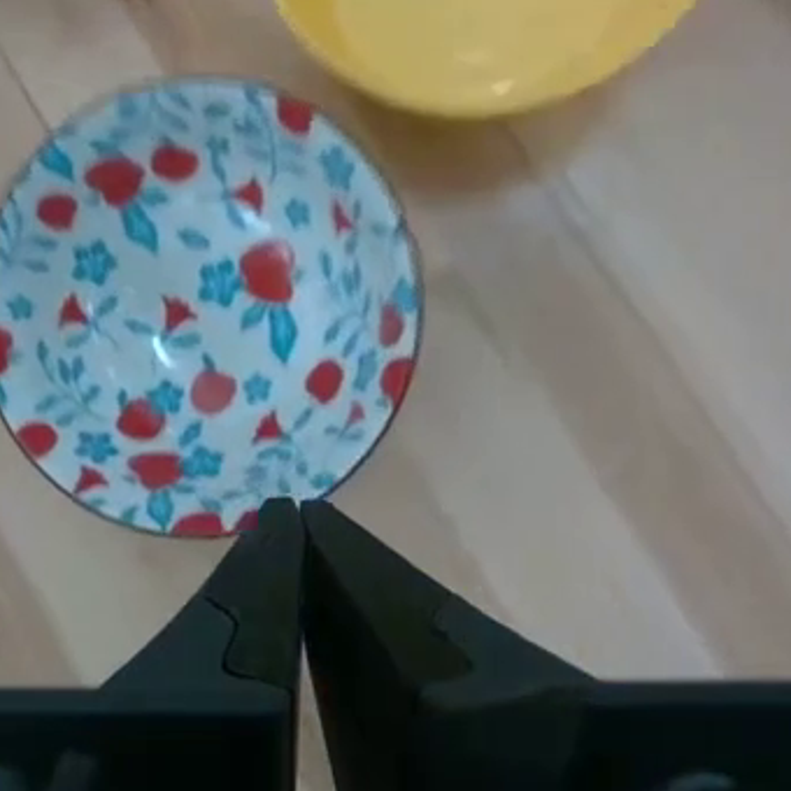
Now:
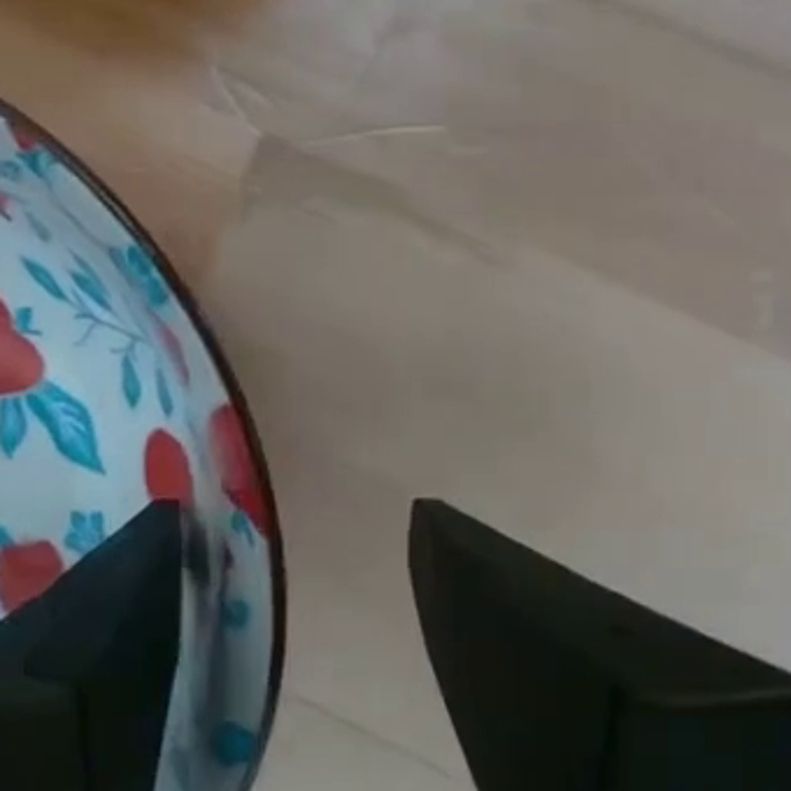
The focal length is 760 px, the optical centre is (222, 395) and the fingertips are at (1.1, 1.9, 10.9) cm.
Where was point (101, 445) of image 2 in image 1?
[293, 351]
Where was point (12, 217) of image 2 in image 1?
[341, 233]
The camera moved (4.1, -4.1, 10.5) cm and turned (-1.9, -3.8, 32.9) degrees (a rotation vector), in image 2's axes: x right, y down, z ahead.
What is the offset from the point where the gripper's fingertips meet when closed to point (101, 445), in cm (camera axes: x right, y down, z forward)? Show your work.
In image 1: (293, 351)
Lens distortion: small
Corrected for the turn = (293, 351) rotated by (1.9, 3.8, -32.9) degrees = (299, 281)
Shift in x = 299 - 101 = 198 px
Pixels from centre = 299 - 222 = 77 px
Depth = (focal length × move right - pixels from centre × move ahead) / shift = (760 × 4.1 - 77 × 10.5) / 198 = (3116 - 808.5) / 198 = 2307.5 / 198 = 11.7 cm
Right of the camera = (x - centre x) × depth / focal length = (101 - 222) × 11.7 / 760 = -1.9 cm
Down from the camera = (y - centre y) × depth / focal length = (445 - 395) × 11.7 / 760 = 0.8 cm
From the fingertips = (right, down, depth) - fingertips = (-1.9, 0.8, 11.7) - (1.1, 1.9, 10.9) = (-3.0, -1.1, 0.8) cm
Between the fingers? maybe
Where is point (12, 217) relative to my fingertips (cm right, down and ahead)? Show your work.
In image 1: (341, 233)
Lens distortion: small
Corrected for the turn = (341, 233) rotated by (1.9, 3.8, -32.9) degrees = (275, 153)
Shift in x = 275 - 12 = 263 px
Pixels from centre = 275 - 222 = 53 px
Depth = (focal length × move right - pixels from centre × move ahead) / shift = (760 × 4.1 - 53 × 10.5) / 263 = (3116 - 556.5) / 263 = 2559.5 / 263 = 9.7 cm
Right of the camera = (x - centre x) × depth / focal length = (12 - 222) × 9.7 / 760 = -2.7 cm
Down from the camera = (y - centre y) × depth / focal length = (217 - 395) × 9.7 / 760 = -2.3 cm
From the fingertips = (right, down, depth) - fingertips = (-2.7, -2.3, 9.7) - (1.1, 1.9, 10.9) = (-3.8, -4.2, -1.2) cm
Between the fingers? no
